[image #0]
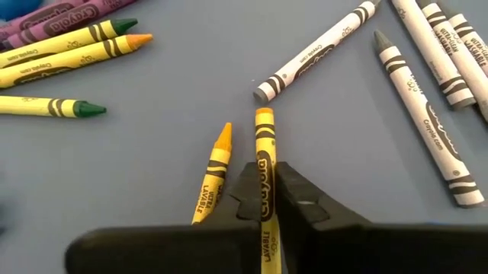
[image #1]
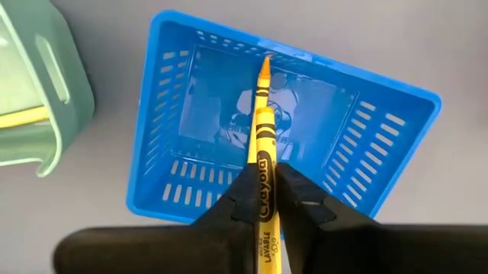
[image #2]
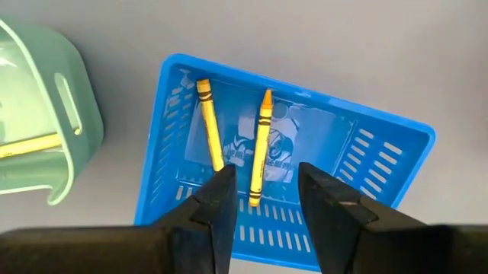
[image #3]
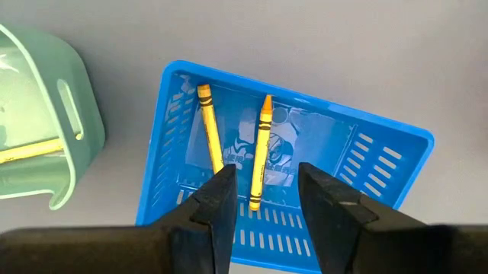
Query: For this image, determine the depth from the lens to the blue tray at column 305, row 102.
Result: Its depth is about 125 mm.
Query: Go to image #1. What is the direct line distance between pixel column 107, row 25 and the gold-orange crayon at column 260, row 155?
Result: Somewhere around 132 mm.
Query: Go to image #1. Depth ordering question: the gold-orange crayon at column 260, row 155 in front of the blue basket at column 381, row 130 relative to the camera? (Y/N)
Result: Y
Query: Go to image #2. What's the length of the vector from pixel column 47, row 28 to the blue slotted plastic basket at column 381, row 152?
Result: I'd say 220 mm.
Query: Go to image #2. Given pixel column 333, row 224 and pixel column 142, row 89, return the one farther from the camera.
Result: Pixel column 142, row 89 is farther.
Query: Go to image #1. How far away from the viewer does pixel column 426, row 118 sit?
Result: 132 mm or so.
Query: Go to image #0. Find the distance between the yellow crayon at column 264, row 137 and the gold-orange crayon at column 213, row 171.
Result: Close to 26 mm.
